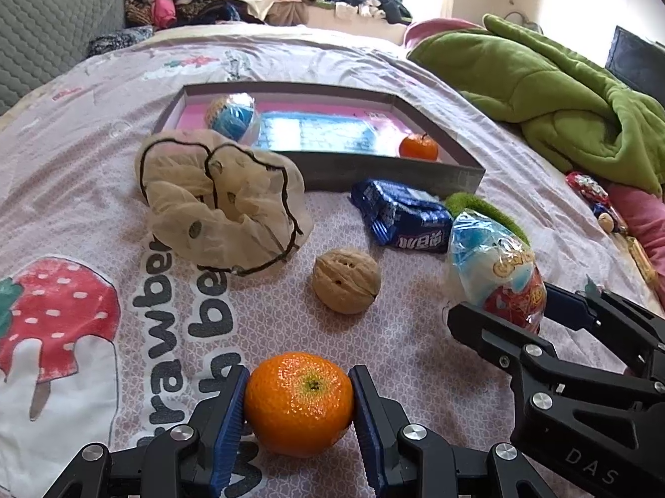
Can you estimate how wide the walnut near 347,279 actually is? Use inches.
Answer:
1.3 in
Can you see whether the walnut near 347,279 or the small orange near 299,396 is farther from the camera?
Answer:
the walnut
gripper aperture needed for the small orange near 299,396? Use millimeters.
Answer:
37 mm
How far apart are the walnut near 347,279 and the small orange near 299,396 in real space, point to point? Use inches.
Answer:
2.6 in
